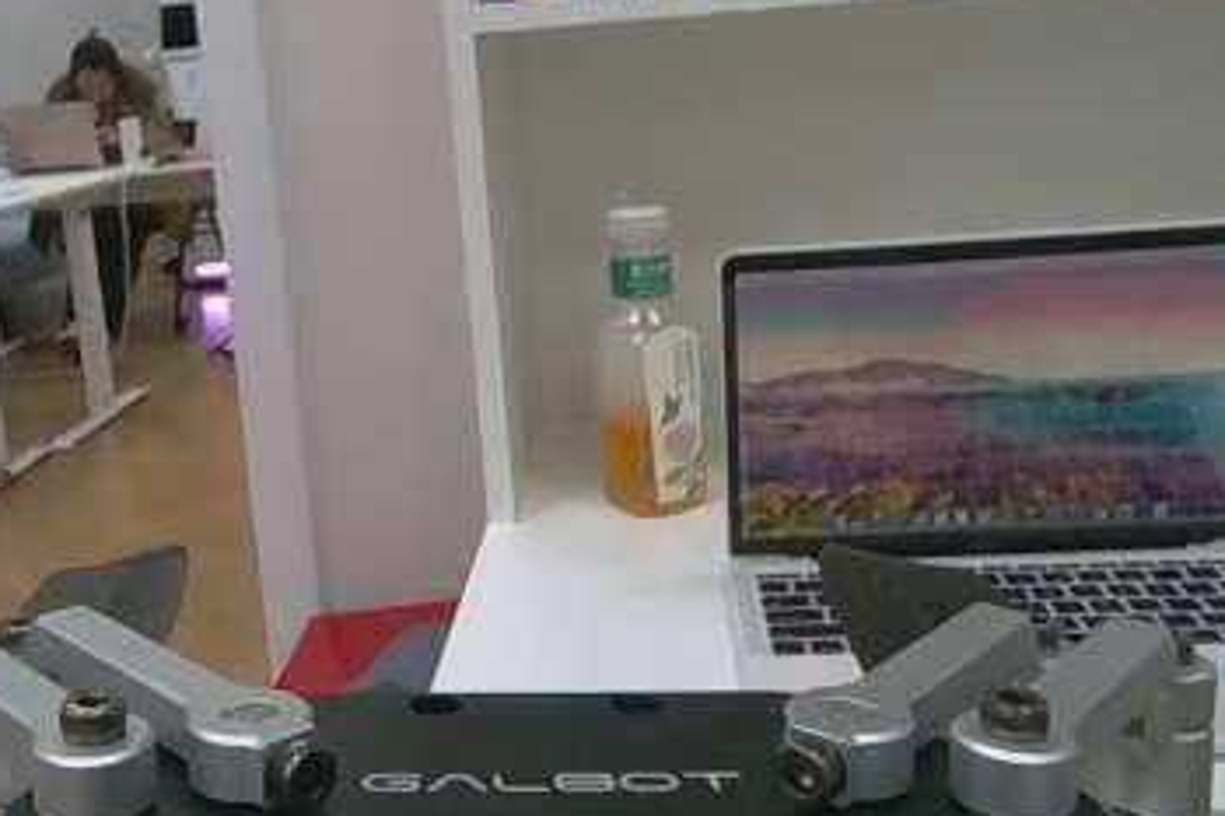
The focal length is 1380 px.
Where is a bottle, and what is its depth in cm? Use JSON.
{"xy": [635, 369], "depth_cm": 89.7}
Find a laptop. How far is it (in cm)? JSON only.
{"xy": [1023, 397], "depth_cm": 73.0}
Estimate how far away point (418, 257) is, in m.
1.161
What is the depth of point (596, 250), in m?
1.124
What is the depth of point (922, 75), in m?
1.062
